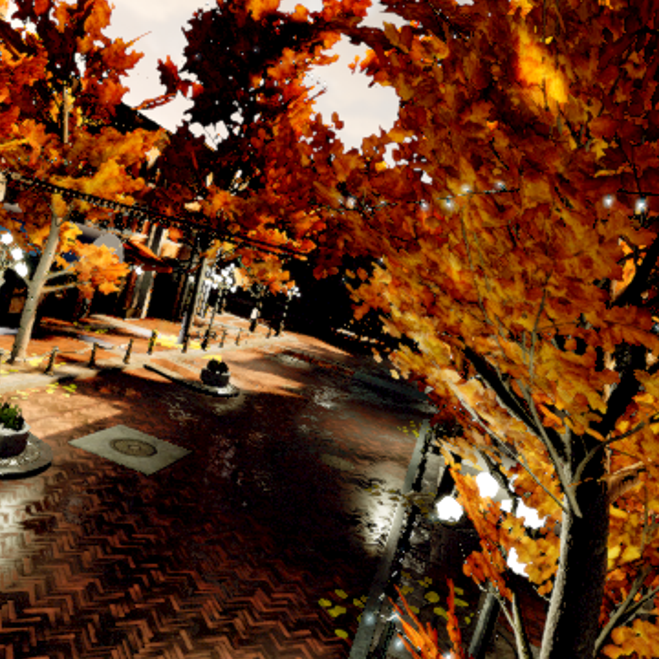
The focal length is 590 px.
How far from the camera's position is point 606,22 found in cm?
225

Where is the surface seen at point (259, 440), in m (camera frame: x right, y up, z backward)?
(-2.01, -3.07, -16.40)

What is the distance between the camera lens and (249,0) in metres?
22.0

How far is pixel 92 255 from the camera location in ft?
51.2

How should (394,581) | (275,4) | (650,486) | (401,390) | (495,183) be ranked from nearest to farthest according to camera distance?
(495,183)
(650,486)
(394,581)
(275,4)
(401,390)

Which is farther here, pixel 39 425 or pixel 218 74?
pixel 218 74

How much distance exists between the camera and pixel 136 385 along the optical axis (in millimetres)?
18239

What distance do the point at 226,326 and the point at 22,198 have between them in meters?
20.0

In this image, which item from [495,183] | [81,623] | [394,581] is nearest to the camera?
[495,183]

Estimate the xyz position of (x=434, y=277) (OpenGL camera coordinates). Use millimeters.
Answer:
(550, 282, -3120)

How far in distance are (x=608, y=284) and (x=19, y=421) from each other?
10523 mm

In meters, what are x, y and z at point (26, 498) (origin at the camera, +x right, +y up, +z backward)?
(-5.12, -2.83, -9.73)

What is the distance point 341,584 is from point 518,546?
604 cm

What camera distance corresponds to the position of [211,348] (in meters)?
27.3

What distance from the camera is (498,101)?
2.99m

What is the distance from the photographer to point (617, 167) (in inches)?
102

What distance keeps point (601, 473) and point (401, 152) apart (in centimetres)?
233

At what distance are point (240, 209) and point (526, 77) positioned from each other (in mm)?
21971

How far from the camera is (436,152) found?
256cm

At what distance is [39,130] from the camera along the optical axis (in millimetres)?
13891

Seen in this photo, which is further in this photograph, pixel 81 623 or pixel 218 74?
pixel 218 74

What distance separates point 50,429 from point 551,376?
41.1 feet

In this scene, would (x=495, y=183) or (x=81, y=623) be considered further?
(x=81, y=623)
